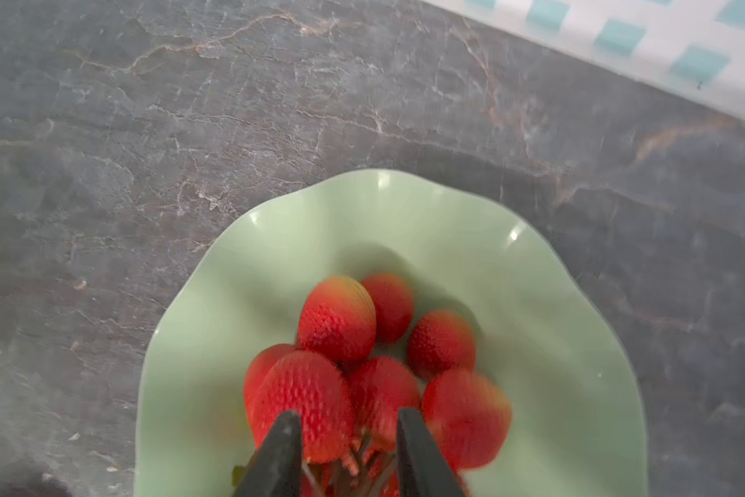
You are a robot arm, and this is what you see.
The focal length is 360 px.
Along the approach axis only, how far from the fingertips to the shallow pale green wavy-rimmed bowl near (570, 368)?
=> 7 cm
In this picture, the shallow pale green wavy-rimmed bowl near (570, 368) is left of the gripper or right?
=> right
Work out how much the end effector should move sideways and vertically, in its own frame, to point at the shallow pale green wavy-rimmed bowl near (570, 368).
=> right by 11 cm, then down by 5 cm
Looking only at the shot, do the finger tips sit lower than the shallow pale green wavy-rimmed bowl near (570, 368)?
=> yes
